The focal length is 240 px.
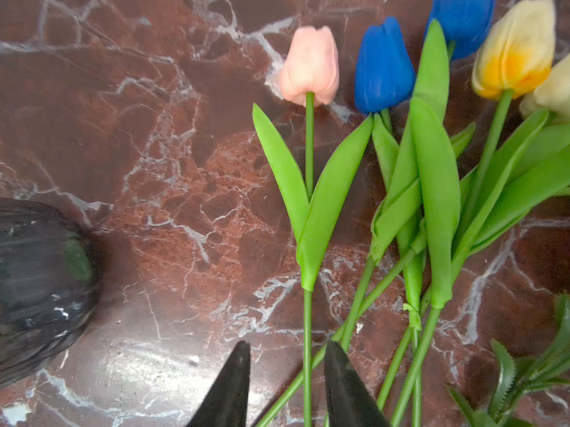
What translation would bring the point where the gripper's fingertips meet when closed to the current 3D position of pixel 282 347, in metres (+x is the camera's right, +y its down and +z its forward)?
(-0.001, 0.034, 0.069)

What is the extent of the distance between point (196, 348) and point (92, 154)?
0.151m

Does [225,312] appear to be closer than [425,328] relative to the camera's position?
No

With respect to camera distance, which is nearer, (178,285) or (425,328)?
(425,328)

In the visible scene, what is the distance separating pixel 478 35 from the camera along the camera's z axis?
5.20 inches

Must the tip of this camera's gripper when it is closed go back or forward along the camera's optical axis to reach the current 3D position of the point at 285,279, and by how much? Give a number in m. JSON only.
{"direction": "forward", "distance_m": 0.070}

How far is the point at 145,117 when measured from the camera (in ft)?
0.566

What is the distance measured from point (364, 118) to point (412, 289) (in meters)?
0.108

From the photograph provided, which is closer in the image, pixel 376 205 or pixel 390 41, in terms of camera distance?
pixel 390 41

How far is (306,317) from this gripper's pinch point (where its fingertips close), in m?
0.061

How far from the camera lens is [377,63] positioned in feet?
0.440

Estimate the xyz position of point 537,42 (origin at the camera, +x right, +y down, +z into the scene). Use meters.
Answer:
(0.125, -0.080, 0.120)

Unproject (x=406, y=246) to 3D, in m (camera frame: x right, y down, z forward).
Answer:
(0.075, 0.019, 0.148)

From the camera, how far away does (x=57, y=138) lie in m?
0.176

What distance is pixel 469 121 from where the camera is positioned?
0.522 feet

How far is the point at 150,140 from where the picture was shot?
0.172m

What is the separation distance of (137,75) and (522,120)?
264 millimetres

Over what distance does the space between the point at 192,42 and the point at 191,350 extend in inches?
8.02

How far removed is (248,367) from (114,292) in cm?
13.8

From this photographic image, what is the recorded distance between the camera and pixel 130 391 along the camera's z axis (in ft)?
0.553

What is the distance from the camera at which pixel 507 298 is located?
0.155 meters

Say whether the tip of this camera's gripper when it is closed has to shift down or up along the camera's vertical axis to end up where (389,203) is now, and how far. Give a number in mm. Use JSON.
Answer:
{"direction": "up", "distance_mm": 57}

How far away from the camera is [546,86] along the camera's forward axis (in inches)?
5.27

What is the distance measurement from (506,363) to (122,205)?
26.0 centimetres

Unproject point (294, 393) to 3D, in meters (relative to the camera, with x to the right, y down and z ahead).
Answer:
(0.007, 0.115, 0.162)
